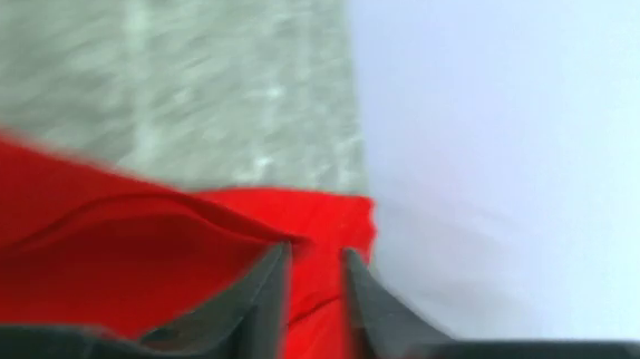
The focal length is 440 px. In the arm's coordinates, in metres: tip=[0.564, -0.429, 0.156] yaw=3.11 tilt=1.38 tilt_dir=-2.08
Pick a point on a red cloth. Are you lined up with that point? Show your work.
Red cloth: pixel (81, 244)
Going straight down, the gripper lands at: (78, 258)
Gap right in the image ≈ 0.001 m
Gap up in the image ≈ 0.006 m
Image right, in the arm's axes = (cos(yaw), sin(yaw)) = (cos(3.11), sin(3.11)) = (-1.000, 0.032)
Image up, in the arm's axes = (-sin(yaw), cos(yaw)) = (-0.032, -1.000)
Move = gap right × image right + gap up × image up = 0.001 × (-1.000, 0.032) + 0.006 × (-0.032, -1.000) = (-0.001, -0.006) m
Target = tip + move = (0.564, -0.429) + (-0.001, -0.006) = (0.563, -0.435) m
Distance to move = √((-0.001)² + (-0.006)²) = 0.006 m
Lined up (within 0.02 m)? 0.006 < 0.02, so yes
